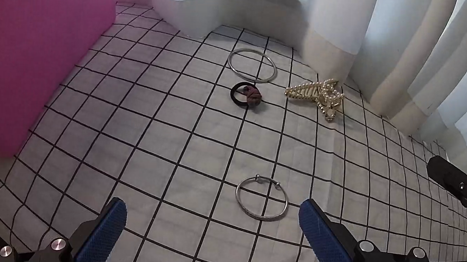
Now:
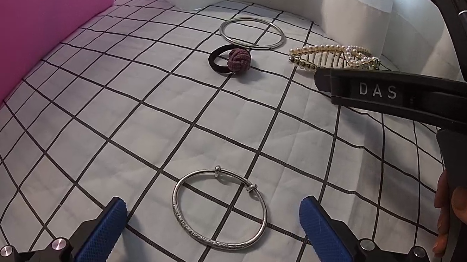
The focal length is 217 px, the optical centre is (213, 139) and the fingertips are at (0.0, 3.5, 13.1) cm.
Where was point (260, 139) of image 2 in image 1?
[275, 154]
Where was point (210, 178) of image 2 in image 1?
[253, 182]
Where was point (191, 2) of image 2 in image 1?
[197, 31]
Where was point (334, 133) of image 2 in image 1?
[315, 145]
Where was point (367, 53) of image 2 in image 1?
[335, 83]
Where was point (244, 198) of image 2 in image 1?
[273, 192]
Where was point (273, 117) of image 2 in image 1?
[280, 138]
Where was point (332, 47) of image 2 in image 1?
[313, 84]
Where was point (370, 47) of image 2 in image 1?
[338, 76]
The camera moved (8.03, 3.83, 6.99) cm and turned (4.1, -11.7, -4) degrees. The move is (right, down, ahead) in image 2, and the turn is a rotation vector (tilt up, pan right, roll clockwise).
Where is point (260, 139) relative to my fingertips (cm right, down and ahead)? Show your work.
Same point in image 1: (275, 154)
Lens distortion: small
Without the rotation = (275, 154) rotated by (-4.1, 11.7, 4) degrees = (326, 178)
Parallax in x = 326 - 260 = 66 px
Pixels from centre = 326 - 213 = 113 px
Depth = (focal length · move right - pixels from centre · move ahead) / parallax = (217 · 8.03 - 113 · 6.99) / 66 = (1742.51 - 789.87) / 66 = 952.64 / 66 = 14.4 cm
Right of the camera = (x - centre x) · depth / focal length = (260 - 213) · 14.4 / 217 = 3.1 cm
Down from the camera = (y - centre y) · depth / focal length = (139 - 139) · 14.4 / 217 = 0.0 cm
Offset = (right, down, depth) - fingertips = (3.1, 0.0, 14.4) - (0.0, 3.5, 13.1) = (3.1, -3.5, 1.3) cm
Is that point where the fingertips would close? no
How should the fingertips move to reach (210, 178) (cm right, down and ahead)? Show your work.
Same point in image 1: (253, 182)
Lens distortion: small
Without the rotation = (253, 182) rotated by (-4.1, 11.7, 4) degrees = (298, 206)
Parallax in x = 298 - 210 = 88 px
Pixels from centre = 298 - 213 = 85 px
Depth = (focal length · move right - pixels from centre · move ahead) / parallax = (217 · 8.03 - 85 · 6.99) / 88 = (1742.51 - 594.15) / 88 = 1148.36 / 88 = 13.0 cm
Right of the camera = (x - centre x) · depth / focal length = (210 - 213) · 13.0 / 217 = -0.2 cm
Down from the camera = (y - centre y) · depth / focal length = (178 - 139) · 13.0 / 217 = 2.3 cm
Offset = (right, down, depth) - fingertips = (-0.2, 2.3, 13.0) - (0.0, 3.5, 13.1) = (-0.2, -1.2, -0.1) cm
Is that point where the fingertips would close? maybe
